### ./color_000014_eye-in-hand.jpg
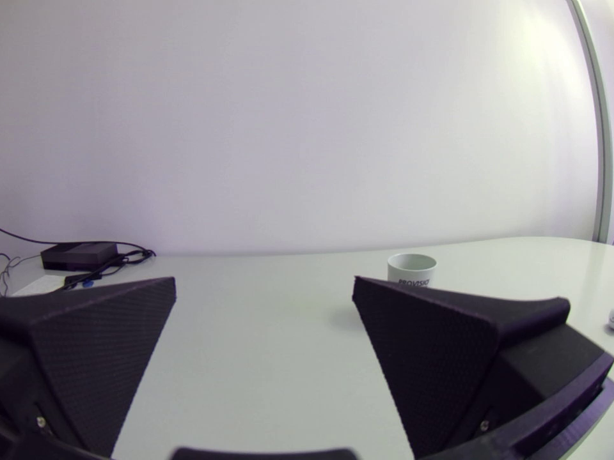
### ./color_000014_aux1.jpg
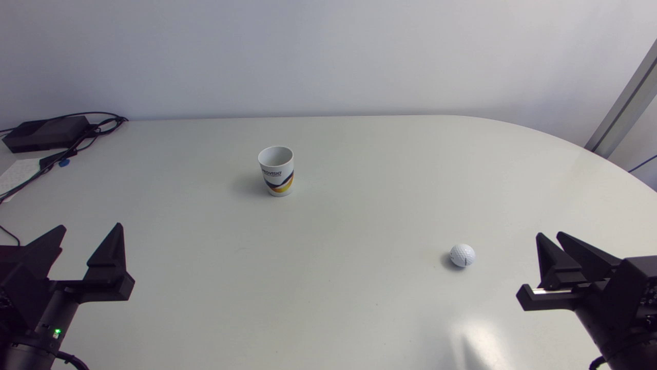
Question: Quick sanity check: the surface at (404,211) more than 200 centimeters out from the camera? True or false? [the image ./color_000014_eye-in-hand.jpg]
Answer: False.

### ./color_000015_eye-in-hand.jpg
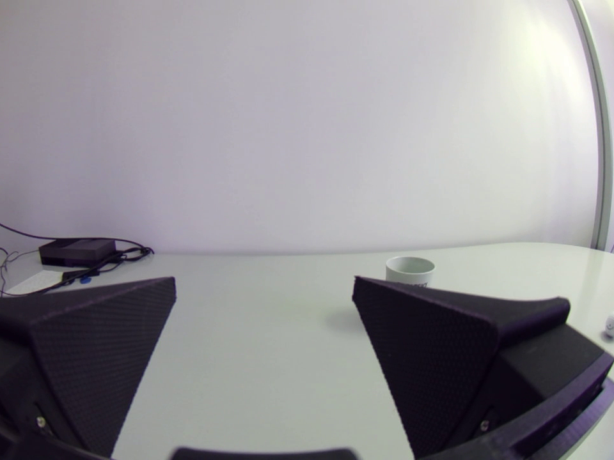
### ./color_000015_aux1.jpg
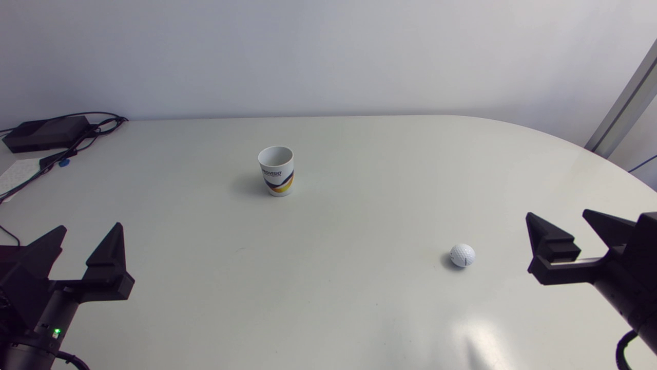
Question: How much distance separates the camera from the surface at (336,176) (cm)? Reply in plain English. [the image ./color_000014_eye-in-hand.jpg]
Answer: From the lens, the surface at (336,176) is about 78.6 centimeters away.

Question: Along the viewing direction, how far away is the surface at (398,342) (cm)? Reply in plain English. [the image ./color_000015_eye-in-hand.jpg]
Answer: The surface at (398,342) lies at roughly 8.5 centimeters from the camera.

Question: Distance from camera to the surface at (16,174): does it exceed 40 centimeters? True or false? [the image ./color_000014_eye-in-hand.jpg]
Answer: True.

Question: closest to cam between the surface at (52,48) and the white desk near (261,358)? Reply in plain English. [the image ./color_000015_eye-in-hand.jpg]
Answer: The nearer to the camera, of the surface at (52,48) and the white desk near (261,358), is the white desk near (261,358).

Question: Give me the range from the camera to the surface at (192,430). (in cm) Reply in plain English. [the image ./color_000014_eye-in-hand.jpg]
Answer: The depth of the surface at (192,430) is 23.2 centimeters.

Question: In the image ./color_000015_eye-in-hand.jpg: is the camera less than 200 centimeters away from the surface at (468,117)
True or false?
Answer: True.

